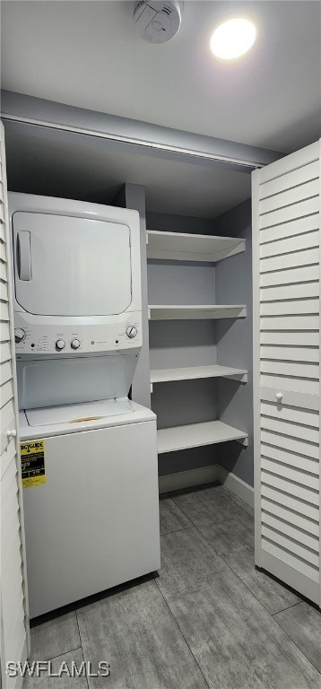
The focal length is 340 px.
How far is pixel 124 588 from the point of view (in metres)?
1.81

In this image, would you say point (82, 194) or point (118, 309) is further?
point (82, 194)

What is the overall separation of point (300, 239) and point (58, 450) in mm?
1510

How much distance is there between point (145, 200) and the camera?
247 centimetres

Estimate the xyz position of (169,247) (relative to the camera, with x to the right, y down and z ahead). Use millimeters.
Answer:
(65, -746, 2594)

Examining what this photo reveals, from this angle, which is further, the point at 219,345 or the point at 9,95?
the point at 219,345

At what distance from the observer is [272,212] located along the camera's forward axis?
5.67 feet

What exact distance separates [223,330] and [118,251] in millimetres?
1324

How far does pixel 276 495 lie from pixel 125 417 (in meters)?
0.89

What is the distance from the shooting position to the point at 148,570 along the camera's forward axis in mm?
1831

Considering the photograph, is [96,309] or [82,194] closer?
[96,309]

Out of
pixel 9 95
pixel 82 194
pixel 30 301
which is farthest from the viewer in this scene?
pixel 82 194

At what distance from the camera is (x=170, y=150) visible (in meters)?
1.64

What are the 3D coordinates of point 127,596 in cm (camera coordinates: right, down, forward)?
(-17, 131, 176)

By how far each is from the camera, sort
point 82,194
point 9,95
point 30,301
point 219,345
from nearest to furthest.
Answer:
point 9,95
point 30,301
point 82,194
point 219,345

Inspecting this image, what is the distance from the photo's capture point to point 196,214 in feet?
9.31

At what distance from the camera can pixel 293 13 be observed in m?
1.02

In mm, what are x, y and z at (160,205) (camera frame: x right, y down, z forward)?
(-3, -1058, 2584)

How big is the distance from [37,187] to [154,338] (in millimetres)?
1348

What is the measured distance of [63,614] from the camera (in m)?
1.66

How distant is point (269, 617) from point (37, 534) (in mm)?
1164

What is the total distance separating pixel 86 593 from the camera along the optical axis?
1.67 m

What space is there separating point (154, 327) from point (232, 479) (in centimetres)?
142
